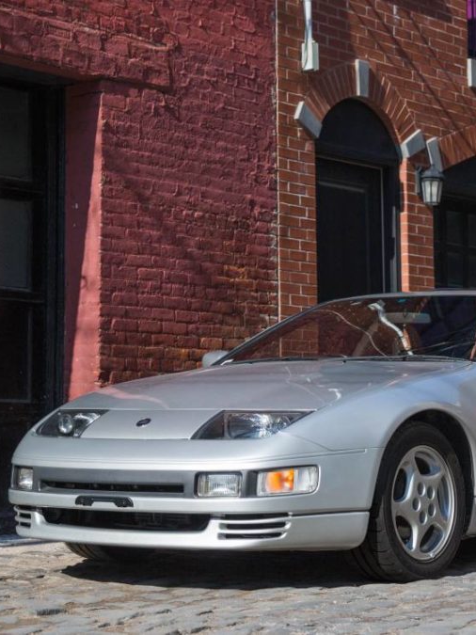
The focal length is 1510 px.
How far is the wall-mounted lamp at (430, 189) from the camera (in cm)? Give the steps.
Endpoints: (430, 165), (430, 207)
Actual size ≈ 35.0 cm
Apparent size = 207 − 165 = 42 px
Distance from the camera = focal length × actual size / apparent size = 1510 × 35.0 / 42 = 1258.3 cm
